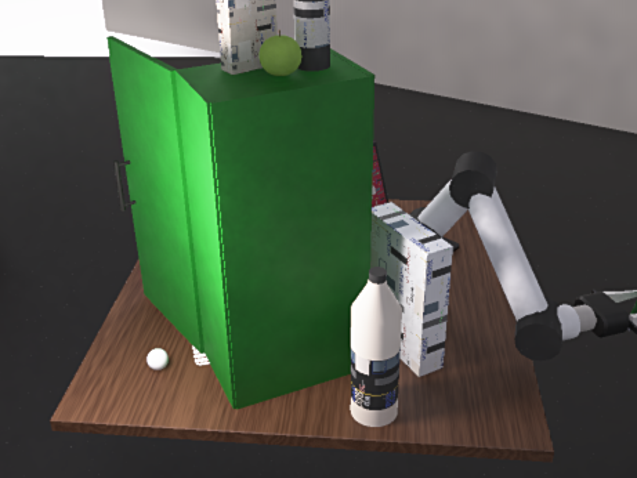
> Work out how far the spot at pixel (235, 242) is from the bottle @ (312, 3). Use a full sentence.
The segment joining the spot at pixel (235, 242) and the bottle @ (312, 3) has a length of 41 centimeters.
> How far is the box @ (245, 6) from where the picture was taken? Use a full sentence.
The range from the camera to the box @ (245, 6) is 123 centimeters.
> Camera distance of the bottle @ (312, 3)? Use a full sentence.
The depth of the bottle @ (312, 3) is 123 centimeters.
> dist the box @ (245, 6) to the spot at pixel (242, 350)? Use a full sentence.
The vector from the box @ (245, 6) to the spot at pixel (242, 350) has a length of 61 centimeters.
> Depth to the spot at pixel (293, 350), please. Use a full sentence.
Measured from the camera, the spot at pixel (293, 350) is 146 centimeters away.
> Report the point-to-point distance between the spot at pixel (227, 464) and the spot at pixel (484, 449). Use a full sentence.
A straight line from the spot at pixel (227, 464) to the spot at pixel (484, 449) would be 121 centimeters long.
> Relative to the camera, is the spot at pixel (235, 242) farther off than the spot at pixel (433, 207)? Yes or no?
No.
